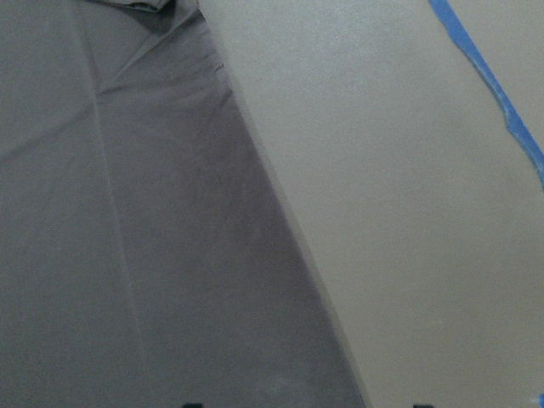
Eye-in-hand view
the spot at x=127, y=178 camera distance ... 0.29 m.
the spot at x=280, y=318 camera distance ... 0.25 m.
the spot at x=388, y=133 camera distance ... 0.25 m.
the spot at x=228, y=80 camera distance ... 0.29 m.
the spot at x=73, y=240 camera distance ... 0.30 m.
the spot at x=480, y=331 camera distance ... 0.22 m.
